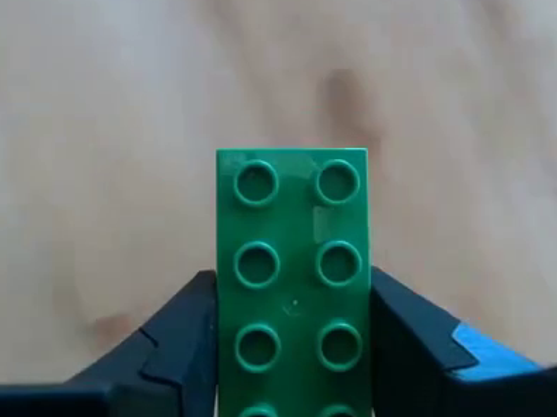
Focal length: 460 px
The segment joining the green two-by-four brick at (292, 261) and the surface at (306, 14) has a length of 12.1 cm.
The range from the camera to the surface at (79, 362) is 14.7 cm.
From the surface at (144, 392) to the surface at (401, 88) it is 15.9 cm.
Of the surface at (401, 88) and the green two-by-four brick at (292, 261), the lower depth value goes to the green two-by-four brick at (292, 261).
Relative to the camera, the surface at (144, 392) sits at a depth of 5.2 cm.
